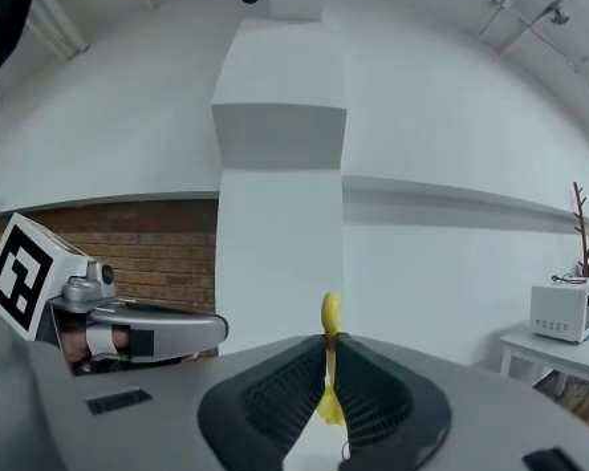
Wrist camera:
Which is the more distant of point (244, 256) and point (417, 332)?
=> point (417, 332)
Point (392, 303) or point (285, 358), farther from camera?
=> point (392, 303)
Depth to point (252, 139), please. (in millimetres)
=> 595
